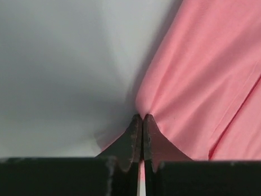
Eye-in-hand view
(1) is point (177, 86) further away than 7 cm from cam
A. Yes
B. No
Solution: A. Yes
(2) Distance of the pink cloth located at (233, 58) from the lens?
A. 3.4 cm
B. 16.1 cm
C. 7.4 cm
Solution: B. 16.1 cm
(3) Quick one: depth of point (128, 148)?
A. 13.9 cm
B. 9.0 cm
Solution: B. 9.0 cm
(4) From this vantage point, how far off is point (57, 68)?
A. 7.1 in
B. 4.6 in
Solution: B. 4.6 in
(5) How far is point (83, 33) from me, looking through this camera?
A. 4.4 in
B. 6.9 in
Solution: A. 4.4 in
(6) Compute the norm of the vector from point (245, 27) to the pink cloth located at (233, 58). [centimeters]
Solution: 2.4 cm
